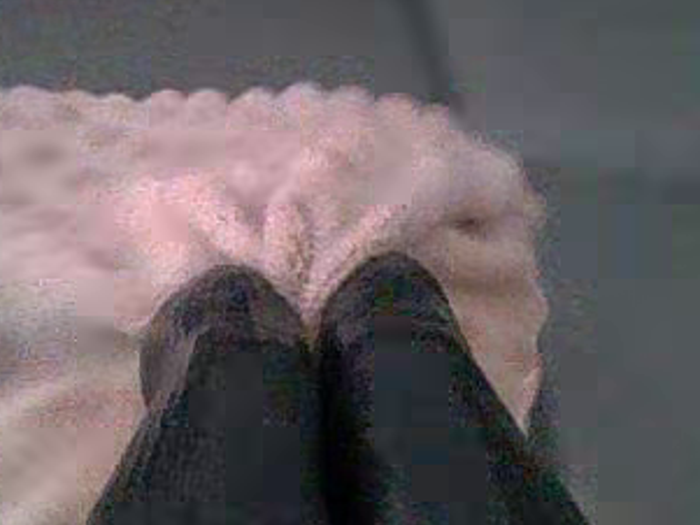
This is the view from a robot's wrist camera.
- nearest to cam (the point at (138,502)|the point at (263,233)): The point at (138,502)
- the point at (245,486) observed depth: 2.4 in
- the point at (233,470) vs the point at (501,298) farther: The point at (501,298)
